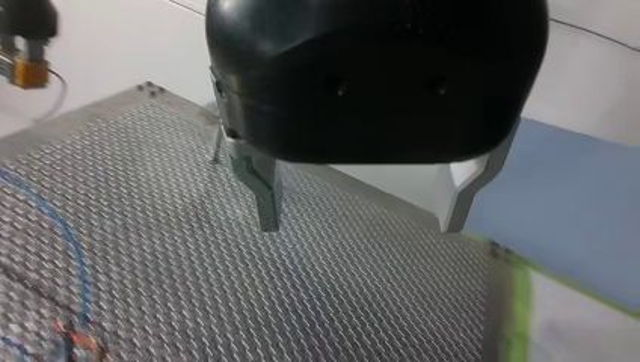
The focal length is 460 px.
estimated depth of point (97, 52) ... 155.7 cm
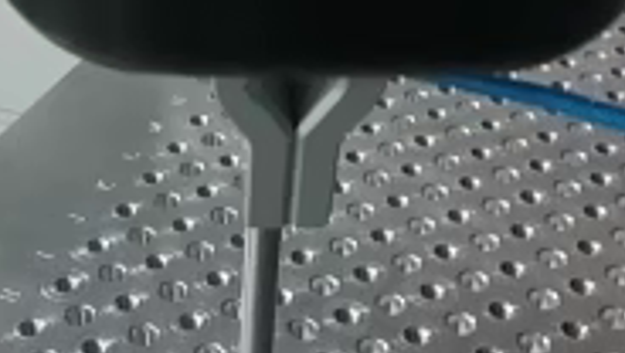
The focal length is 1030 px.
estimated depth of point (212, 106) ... 39.0 cm
